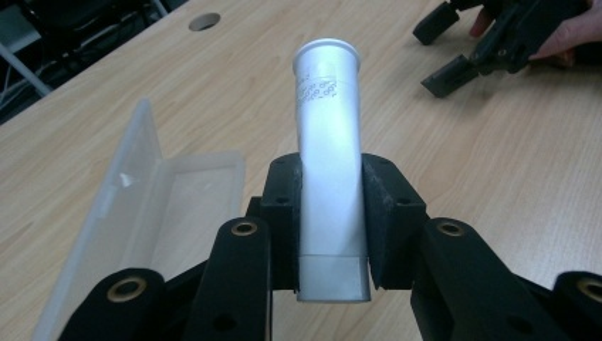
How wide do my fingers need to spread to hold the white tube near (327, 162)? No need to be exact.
Just about 2 cm.
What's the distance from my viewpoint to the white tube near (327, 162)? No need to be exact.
About 10 cm.
